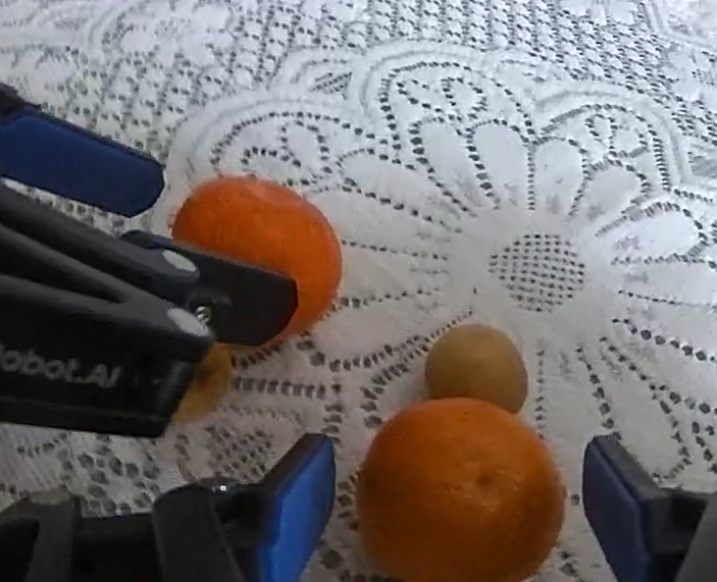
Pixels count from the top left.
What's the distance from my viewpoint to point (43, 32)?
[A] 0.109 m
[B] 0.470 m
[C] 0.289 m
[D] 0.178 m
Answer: C
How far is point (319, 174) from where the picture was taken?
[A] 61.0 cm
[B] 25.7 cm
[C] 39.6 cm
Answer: B
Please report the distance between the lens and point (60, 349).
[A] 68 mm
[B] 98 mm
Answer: B
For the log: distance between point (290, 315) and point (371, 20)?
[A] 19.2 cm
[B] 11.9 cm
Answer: A
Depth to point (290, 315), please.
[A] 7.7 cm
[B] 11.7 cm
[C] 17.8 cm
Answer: C
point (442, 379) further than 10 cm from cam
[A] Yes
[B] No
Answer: A
